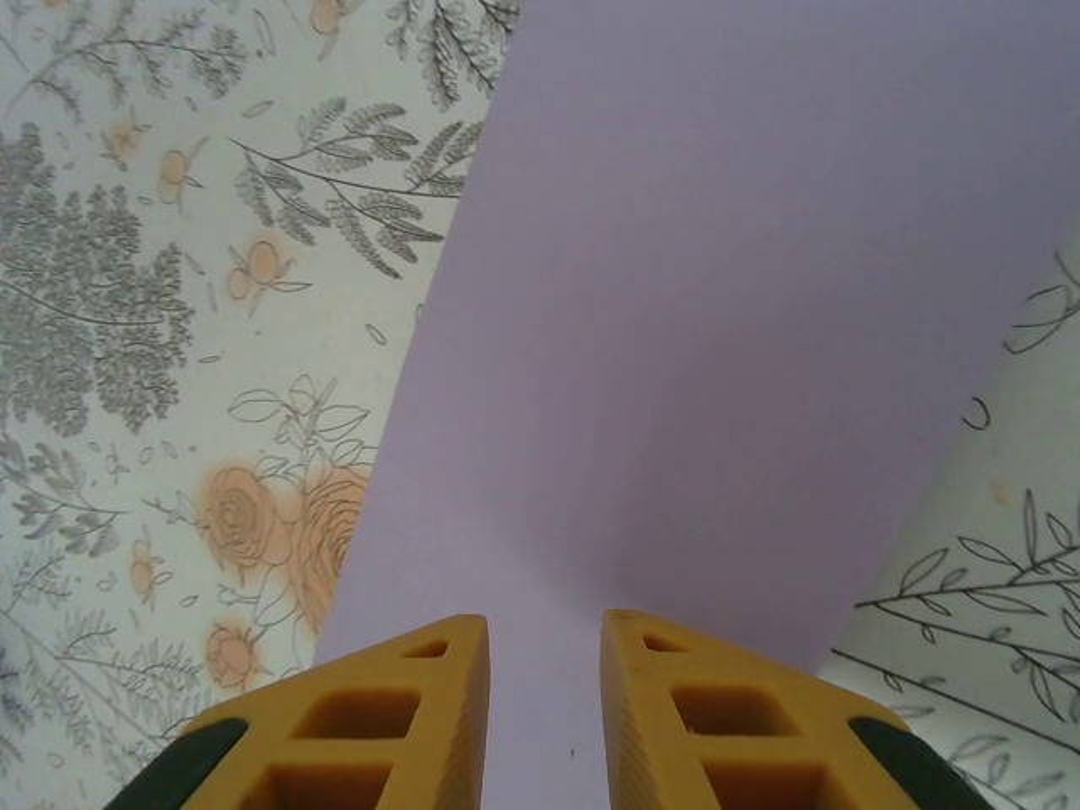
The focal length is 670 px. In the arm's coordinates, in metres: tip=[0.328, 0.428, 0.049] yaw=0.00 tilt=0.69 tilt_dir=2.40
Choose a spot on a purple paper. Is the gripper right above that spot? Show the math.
Purple paper: at (726, 304)
Spot straight below the gripper: (633, 591)
Error right in the image ~ 0.017 m
Error up in the image ~ 0.050 m
Image right, in the arm's axes = (cos(yaw), sin(yaw)) = (cos(0.00), sin(0.00)) = (1.000, 0.000)
Image up, in the arm's axes = (-sin(yaw), cos(yaw)) = (0.000, 1.000)
Move = error right * image right + error up * image up = 0.017 * (1.000, 0.000) + 0.050 * (0.000, 1.000) = (0.017, 0.050) m
Target = tip + move = (0.328, 0.428) + (0.017, 0.050) = (0.345, 0.478) m
Distance to move = sqrt(0.017**2 + 0.050**2) = 0.053 m
Lined up (within 0.02 m)? 0.053 >= 0.02, so no
